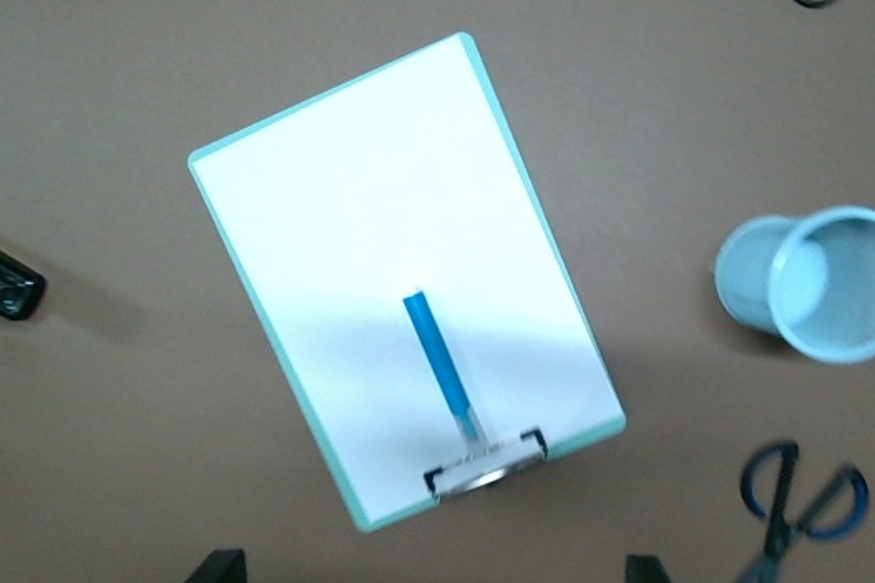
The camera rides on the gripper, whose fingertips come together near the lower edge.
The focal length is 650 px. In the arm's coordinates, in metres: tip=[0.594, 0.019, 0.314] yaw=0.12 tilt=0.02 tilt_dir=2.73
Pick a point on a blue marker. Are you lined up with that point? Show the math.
Blue marker: pixel (419, 309)
Where the gripper would land: (471, 371)
Error right in the picture ≈ -0.037 m
Error up in the picture ≈ 0.047 m
Picture right, in the arm's axes = (cos(yaw), sin(yaw)) = (cos(0.12), sin(0.12)) = (0.993, 0.120)
Picture up, in the arm's axes = (-sin(yaw), cos(yaw)) = (-0.120, 0.993)
Move = error right * picture right + error up * picture up = -0.037 * (0.993, 0.120) + 0.047 * (-0.120, 0.993) = (-0.042, 0.042) m
Goal = tip + move = (0.594, 0.019) + (-0.042, 0.042) = (0.552, 0.061) m
Distance to move = sqrt((-0.042)^2 + 0.042^2) = 0.059 m
Lined up (within 0.02 m)? 0.059 >= 0.02, so no
